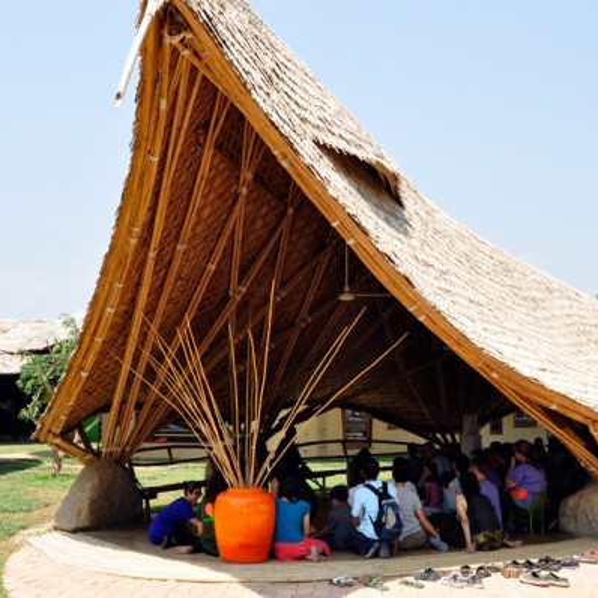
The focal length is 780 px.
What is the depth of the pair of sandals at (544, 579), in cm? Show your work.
Edge pixels: (518, 578), (569, 580)
True span: about 34.9 cm
Span in pixels = sqrt((569 - 518)^2 + (580 - 578)^2) = 51 px
Depth = focal length * true span / span in pixels = 780 * 34.9 / 51 = 533.8 cm
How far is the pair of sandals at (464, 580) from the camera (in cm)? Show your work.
Edge pixels: (441, 579), (482, 580)
True span: about 28.1 cm
Span in pixels = sqrt((482 - 441)^2 + (580 - 579)^2) = 41 px
Depth = focal length * true span / span in pixels = 780 * 28.1 / 41 = 534.6 cm
